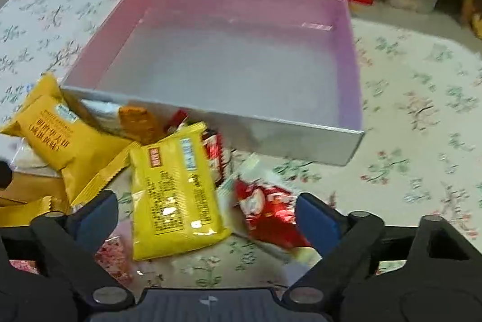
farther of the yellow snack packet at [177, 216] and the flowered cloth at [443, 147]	flowered cloth
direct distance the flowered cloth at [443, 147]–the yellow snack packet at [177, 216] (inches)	9.9
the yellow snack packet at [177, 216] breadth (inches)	2.0
